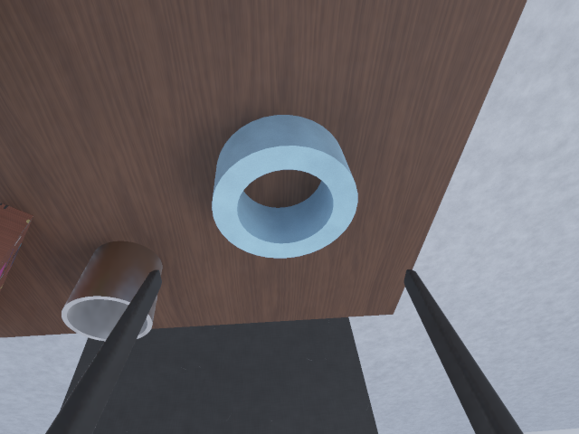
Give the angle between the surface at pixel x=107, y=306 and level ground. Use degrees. 87
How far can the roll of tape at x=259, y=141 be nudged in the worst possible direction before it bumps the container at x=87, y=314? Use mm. 103
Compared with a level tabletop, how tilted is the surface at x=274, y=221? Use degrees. 90
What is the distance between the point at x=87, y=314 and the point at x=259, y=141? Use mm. 251
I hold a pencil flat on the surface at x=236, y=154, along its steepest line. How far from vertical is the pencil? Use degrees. 0
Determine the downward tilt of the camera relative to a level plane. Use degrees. 48
